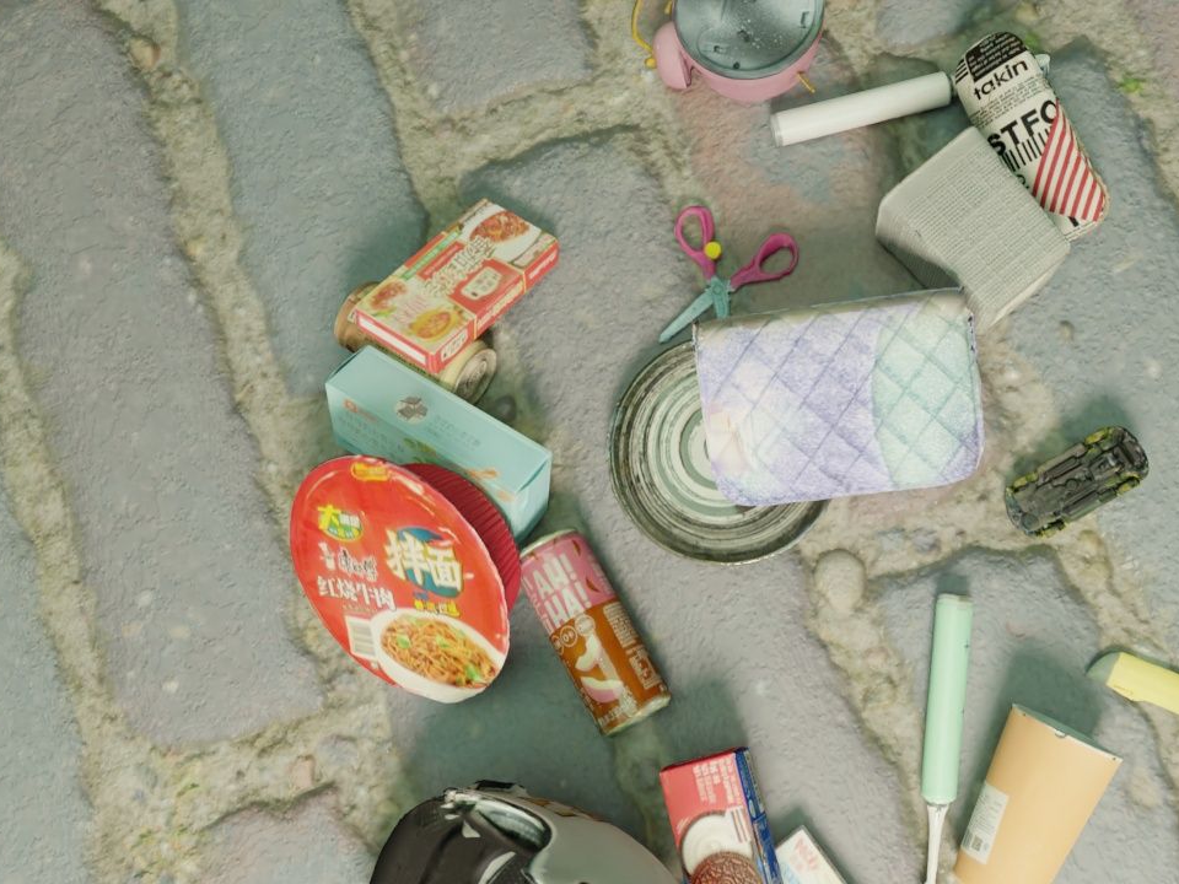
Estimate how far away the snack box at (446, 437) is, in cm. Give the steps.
Opposite edges: (326, 379), (546, 509)
Real size parallel to the image plane ~ 19.0 cm
Apparent size = sqrt((546 - 326)**2 + (509 - 379)**2) = 256 px
Focal length ~ 1130 px
Distance = focal length * real size / apparent size = 1130 * 19.0 / 256 = 83.9 cm
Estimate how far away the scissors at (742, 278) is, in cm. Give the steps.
Opposite edges: (658, 340), (792, 237)
Real size parallel to the image plane ~ 13.2 cm
Apparent size = sqrt((792 - 658)**2 + (340 - 237)**2) = 169 px
Distance = focal length * real size / apparent size = 1130 * 13.2 / 169 = 88.3 cm
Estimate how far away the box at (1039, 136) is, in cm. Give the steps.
Opposite edges: (980, 39), (1084, 234)
Real size parallel to the image plane ~ 16.7 cm
Apparent size = sqrt((1084 - 980)**2 + (234 - 39)**2) = 221 px
Distance = focal length * real size / apparent size = 1130 * 16.7 / 221 = 85.4 cm
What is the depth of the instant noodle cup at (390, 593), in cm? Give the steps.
Opposite edges: (426, 463), (426, 698)
Real size parallel to the image plane ~ 16.8 cm
Apparent size = 698 - 463 = 235 px
Distance = focal length * real size / apparent size = 1130 * 16.8 / 235 = 80.8 cm
